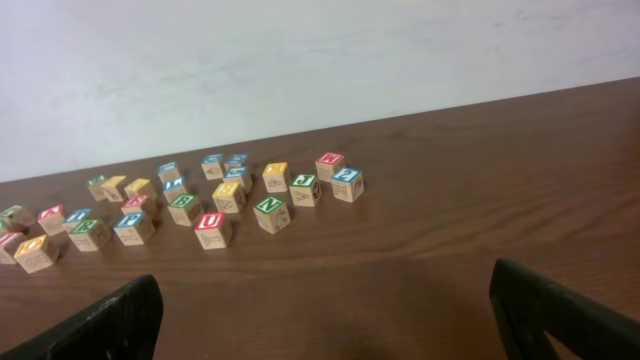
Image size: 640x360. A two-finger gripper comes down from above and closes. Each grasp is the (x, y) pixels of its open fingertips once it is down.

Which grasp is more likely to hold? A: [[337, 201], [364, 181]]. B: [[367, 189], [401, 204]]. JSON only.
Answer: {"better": "A", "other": "finger_hits_object"}

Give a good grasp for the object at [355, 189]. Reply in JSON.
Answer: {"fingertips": [[328, 204], [367, 177]]}

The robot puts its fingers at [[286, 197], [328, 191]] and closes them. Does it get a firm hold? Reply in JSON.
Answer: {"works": true}

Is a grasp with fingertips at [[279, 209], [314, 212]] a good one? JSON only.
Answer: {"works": false, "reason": "misses"}

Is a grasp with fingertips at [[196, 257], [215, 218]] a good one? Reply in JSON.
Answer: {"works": true}

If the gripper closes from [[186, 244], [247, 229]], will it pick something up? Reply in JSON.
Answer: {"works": true}

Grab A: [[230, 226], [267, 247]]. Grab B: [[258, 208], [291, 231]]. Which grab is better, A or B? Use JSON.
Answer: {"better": "B", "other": "misses"}

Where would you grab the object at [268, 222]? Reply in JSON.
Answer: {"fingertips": [[256, 231], [289, 208]]}

